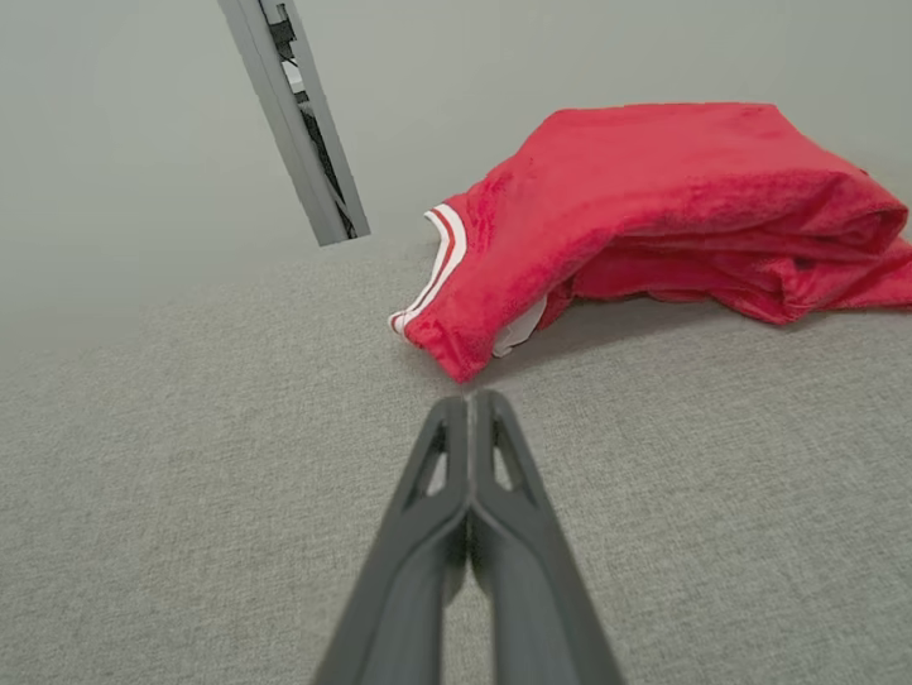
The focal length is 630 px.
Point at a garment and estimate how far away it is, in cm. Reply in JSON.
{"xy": [667, 201], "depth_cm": 23.7}
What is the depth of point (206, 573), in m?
0.221
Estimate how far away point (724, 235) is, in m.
0.254
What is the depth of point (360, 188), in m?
0.747
